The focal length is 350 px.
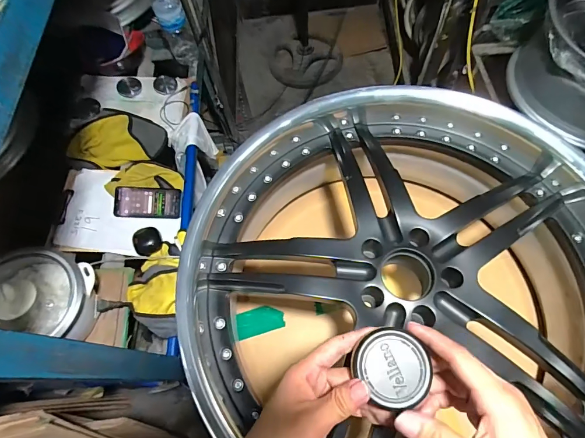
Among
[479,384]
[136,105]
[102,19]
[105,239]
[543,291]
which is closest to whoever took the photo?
[479,384]

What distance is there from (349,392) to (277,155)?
40.9cm

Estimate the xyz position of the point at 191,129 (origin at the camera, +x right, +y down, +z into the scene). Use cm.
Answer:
(-28.7, -25.5, 100.2)

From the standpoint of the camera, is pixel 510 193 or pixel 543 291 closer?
pixel 510 193

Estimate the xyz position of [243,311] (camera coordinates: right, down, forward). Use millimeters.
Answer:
(-91, 173, 657)

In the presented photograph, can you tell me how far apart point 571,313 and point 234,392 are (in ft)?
1.67

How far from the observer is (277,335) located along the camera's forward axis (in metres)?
0.63

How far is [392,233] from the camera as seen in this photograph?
50.1 centimetres

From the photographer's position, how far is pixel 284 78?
215.5 cm

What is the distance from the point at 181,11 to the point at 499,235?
1055mm

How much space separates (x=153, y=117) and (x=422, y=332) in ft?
3.23

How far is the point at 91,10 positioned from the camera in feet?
3.77

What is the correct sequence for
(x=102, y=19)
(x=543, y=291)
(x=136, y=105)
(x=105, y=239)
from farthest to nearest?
(x=102, y=19)
(x=136, y=105)
(x=105, y=239)
(x=543, y=291)

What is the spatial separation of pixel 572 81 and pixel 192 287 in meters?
0.99

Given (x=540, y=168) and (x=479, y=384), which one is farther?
(x=540, y=168)

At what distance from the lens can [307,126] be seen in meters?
0.62

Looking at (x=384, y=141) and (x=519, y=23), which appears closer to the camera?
(x=384, y=141)

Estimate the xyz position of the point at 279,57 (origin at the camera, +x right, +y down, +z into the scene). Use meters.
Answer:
(-0.079, -0.993, 2.180)

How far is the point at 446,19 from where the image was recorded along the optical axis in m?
1.25

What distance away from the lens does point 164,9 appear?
1.03 metres

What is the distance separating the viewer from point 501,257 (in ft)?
2.27

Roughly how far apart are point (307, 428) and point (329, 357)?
63 millimetres

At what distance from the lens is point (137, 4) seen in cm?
125.6
